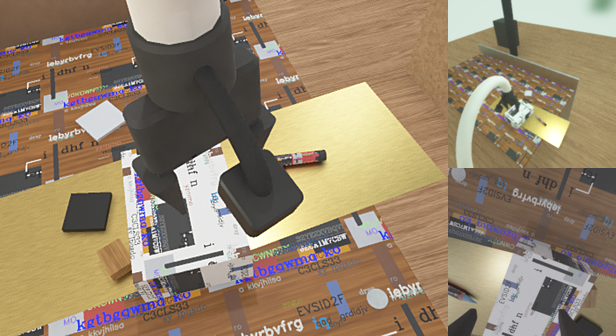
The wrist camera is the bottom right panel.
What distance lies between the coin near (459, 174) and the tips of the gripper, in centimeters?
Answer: 26.9 cm
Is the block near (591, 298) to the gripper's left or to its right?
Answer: right
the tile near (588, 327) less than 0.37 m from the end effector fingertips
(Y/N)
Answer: Y
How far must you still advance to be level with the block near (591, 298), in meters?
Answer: 0.169 m
